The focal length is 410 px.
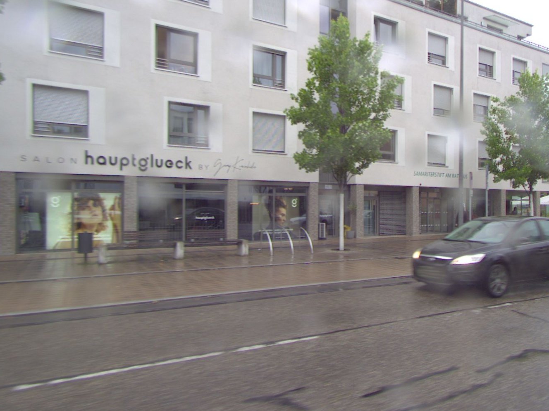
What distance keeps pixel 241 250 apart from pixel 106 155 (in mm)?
6744

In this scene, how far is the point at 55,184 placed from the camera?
16215mm

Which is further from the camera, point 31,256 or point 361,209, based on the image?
point 361,209

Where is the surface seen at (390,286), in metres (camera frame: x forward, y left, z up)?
(22.84, -6.70, -4.47)

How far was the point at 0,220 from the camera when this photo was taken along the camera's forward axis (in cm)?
1533

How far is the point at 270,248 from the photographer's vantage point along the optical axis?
1477 cm

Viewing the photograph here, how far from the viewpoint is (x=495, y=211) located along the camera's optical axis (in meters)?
27.1

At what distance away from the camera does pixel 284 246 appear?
15.8 metres

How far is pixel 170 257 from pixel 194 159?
228 inches

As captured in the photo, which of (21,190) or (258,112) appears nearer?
(21,190)

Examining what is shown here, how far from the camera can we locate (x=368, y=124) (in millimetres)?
15048

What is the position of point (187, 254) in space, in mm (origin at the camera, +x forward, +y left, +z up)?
(13960, 2839, -1566)

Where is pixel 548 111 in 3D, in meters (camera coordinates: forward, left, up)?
(20.41, -14.68, 4.88)

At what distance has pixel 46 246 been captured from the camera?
1607 centimetres

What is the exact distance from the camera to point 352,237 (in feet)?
70.9

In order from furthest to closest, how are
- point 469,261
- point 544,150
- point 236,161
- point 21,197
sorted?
point 544,150 > point 236,161 > point 21,197 > point 469,261

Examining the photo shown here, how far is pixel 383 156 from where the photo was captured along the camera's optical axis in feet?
74.9

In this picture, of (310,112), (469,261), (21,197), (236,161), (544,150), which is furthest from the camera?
(544,150)

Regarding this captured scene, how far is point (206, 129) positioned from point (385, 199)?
11399mm

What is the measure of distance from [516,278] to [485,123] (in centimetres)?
1816

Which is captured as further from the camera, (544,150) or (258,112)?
(544,150)

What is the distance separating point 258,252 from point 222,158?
16.9 ft

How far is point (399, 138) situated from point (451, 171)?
4.74m
